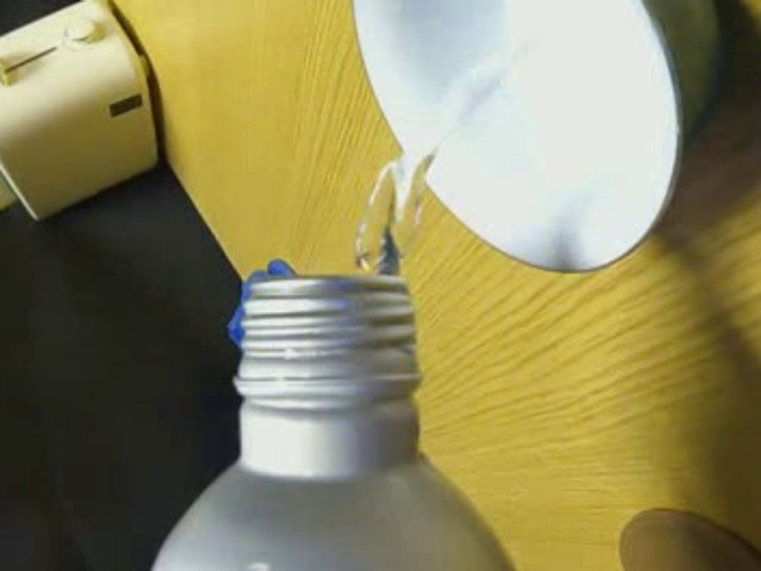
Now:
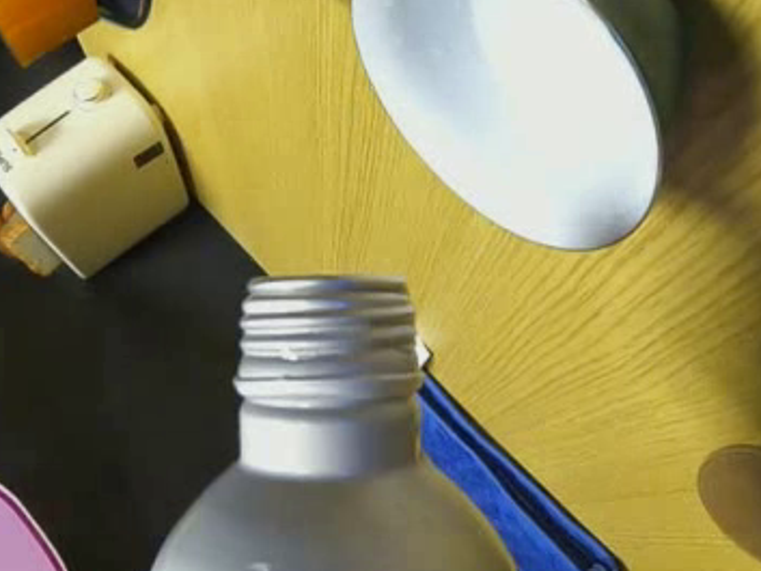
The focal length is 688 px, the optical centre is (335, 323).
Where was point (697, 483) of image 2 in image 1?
[620, 540]
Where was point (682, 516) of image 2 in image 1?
[598, 569]
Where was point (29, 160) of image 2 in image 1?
[4, 90]
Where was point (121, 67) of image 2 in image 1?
[117, 13]
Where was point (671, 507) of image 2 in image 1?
[588, 559]
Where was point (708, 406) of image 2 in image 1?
[649, 463]
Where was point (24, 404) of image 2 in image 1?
out of view
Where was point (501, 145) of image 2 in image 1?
[488, 140]
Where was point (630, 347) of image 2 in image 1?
[577, 386]
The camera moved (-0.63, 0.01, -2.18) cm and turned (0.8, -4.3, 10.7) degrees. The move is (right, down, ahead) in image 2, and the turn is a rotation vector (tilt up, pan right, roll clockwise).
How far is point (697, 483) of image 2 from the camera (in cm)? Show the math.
Match in image 1: (620, 540)
Lens distortion: too large to triangulate
Depth ≈ 29.8 cm
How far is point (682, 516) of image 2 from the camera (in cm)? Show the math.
Match in image 1: (598, 569)
Lens distortion: too large to triangulate
Depth ≈ 33.3 cm
